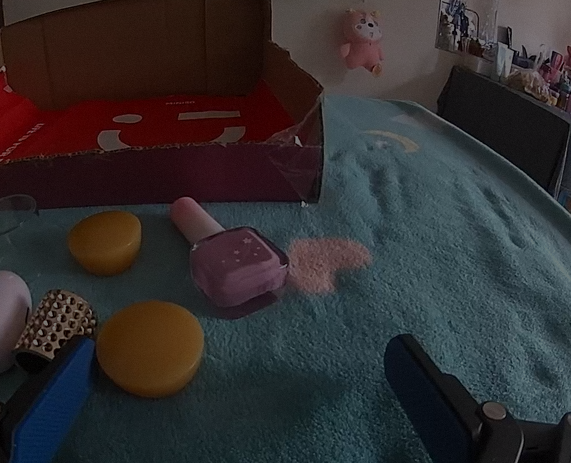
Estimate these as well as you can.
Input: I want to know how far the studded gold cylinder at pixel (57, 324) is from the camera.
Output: 9.5 cm
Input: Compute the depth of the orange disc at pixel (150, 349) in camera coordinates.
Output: 10.1 cm
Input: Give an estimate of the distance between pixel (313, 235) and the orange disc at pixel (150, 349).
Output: 11.1 cm
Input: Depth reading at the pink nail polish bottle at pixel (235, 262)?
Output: 13.7 cm
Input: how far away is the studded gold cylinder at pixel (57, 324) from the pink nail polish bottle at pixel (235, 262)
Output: 7.3 cm
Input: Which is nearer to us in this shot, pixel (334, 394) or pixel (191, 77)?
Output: Pixel (334, 394)
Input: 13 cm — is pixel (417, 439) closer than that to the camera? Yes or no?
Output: Yes
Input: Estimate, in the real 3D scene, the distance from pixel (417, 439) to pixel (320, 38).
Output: 128.4 cm
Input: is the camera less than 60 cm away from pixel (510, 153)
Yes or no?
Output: No
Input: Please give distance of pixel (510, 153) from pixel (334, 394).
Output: 110.3 cm
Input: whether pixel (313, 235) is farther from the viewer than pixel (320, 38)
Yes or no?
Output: No
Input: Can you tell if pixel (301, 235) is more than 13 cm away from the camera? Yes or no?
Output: Yes
